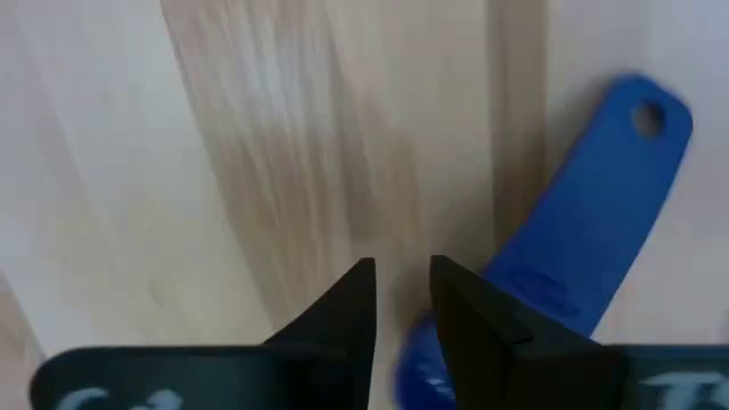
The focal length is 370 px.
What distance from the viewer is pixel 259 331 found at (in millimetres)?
164

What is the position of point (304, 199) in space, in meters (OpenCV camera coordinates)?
(-0.025, -0.003, 0.147)

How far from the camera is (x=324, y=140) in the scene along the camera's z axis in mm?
141

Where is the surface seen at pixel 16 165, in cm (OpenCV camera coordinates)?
(-13.5, -1.6, 14.1)

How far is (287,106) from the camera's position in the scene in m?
0.14

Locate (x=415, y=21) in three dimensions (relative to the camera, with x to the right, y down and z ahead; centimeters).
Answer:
(1.7, -6.5, 12.9)

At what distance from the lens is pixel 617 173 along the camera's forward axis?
11.9cm

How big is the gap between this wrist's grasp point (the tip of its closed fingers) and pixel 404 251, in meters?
0.04

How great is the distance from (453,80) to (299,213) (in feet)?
0.26

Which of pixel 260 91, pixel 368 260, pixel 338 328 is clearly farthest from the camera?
pixel 260 91

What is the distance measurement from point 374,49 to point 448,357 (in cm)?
10.3

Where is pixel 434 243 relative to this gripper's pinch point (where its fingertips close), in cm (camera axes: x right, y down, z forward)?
(1.8, -0.4, 4.5)

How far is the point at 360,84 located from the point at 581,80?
0.08 meters

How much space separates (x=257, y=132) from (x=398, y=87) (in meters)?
0.06

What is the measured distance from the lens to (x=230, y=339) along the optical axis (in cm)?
16.4

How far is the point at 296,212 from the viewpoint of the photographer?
149mm

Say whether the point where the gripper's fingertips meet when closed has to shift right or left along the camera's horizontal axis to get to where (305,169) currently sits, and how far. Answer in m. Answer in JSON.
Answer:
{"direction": "left", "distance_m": 0.034}

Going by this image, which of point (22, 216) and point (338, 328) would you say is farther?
point (22, 216)

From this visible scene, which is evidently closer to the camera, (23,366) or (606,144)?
(606,144)

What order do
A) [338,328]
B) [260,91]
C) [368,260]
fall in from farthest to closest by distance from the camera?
[260,91] → [368,260] → [338,328]

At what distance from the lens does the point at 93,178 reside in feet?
0.47

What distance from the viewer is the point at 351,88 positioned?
0.14 m

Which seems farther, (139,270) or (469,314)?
(139,270)

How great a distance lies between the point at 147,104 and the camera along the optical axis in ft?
0.44

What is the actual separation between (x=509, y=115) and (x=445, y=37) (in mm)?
38

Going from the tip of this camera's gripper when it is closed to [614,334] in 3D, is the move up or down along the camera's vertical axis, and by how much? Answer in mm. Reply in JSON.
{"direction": "down", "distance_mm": 40}

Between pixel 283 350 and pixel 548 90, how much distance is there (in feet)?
0.46
